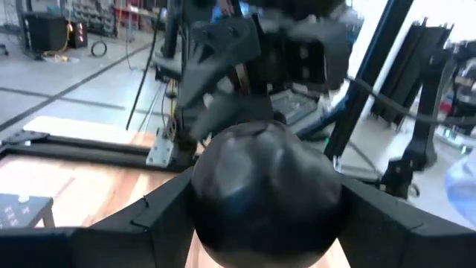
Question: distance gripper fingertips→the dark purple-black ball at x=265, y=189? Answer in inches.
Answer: The dark purple-black ball at x=265, y=189 sits 1.4 inches from the gripper's fingertips.

